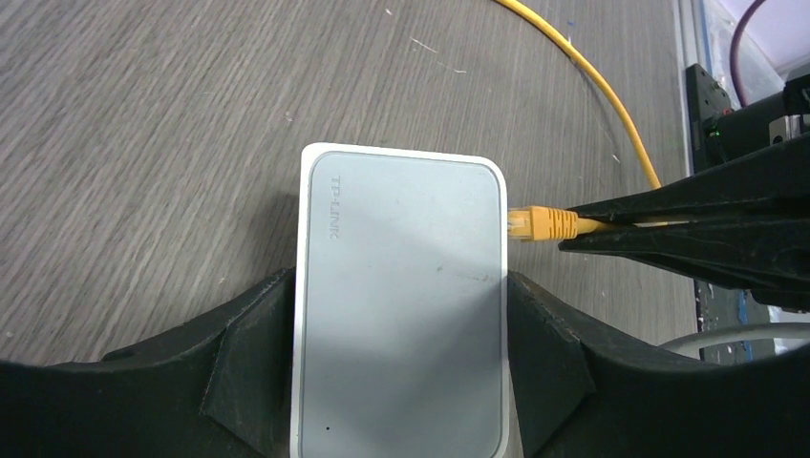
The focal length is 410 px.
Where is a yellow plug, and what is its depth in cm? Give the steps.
Location: (538, 223)
Edge pixels: (558, 209), (558, 239)
Size in pixels = 239 - 209 = 30 px
True size: about 1.2 cm
Depth = focal length * true size / size in pixels = 410 * 1.2 / 30 = 16.4 cm
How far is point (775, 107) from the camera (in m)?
0.34
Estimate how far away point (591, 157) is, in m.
0.28
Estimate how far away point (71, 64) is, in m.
0.13
